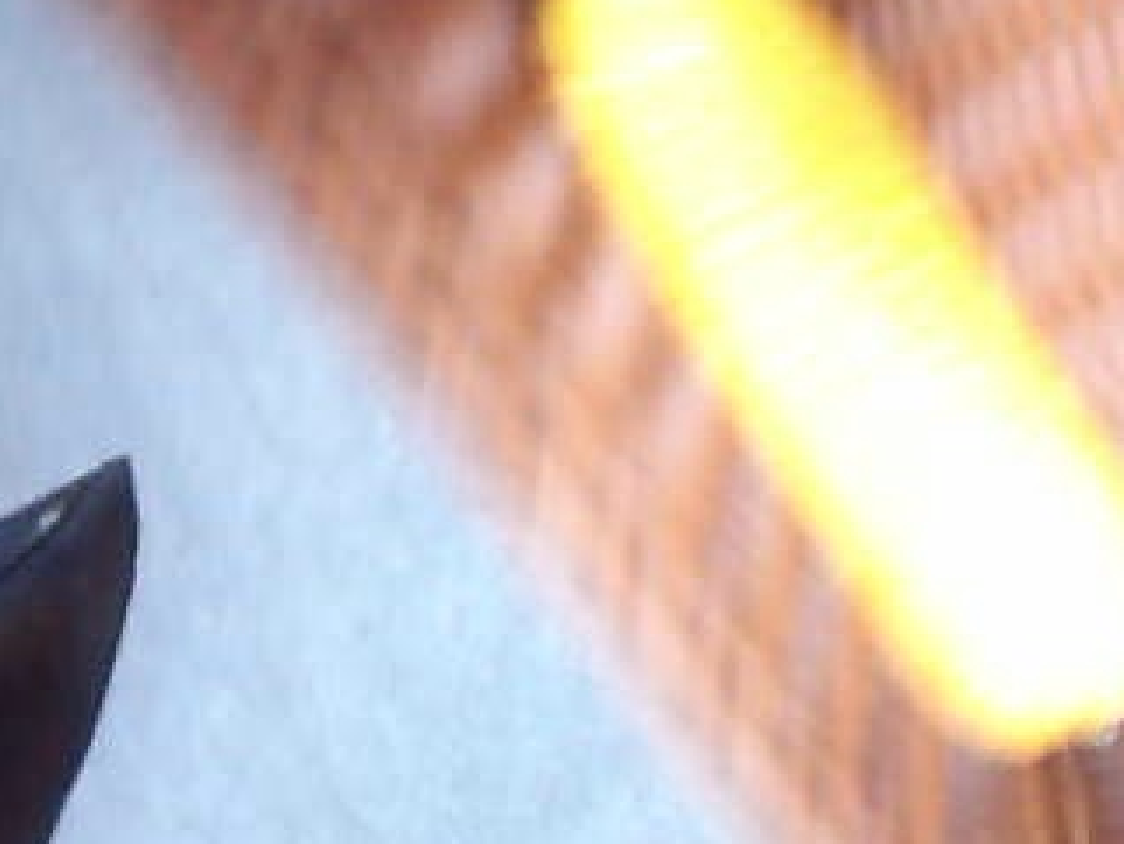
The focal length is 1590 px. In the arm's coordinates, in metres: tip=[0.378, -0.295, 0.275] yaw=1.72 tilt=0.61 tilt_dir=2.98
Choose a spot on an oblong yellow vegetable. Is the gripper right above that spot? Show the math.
Oblong yellow vegetable: pixel (859, 313)
Spot straight below the gripper: (449, 533)
Error right in the image ≈ 0.061 m
Error up in the image ≈ 0.036 m
Image right, in the arm's axes = (cos(yaw), sin(yaw)) = (cos(1.72), sin(1.72)) = (-0.149, 0.989)
Image up, in the arm's axes = (-sin(yaw), cos(yaw)) = (-0.989, -0.149)
Move = error right × image right + error up × image up = 0.061 × (-0.149, 0.989) + 0.036 × (-0.989, -0.149) = (-0.045, 0.055) m
Target = tip + move = (0.378, -0.295) + (-0.045, 0.055) = (0.333, -0.240) m
Distance to move = √((-0.045)² + 0.055²) = 0.071 m
Lined up (within 0.02 m)? 0.071 ≥ 0.02, so no
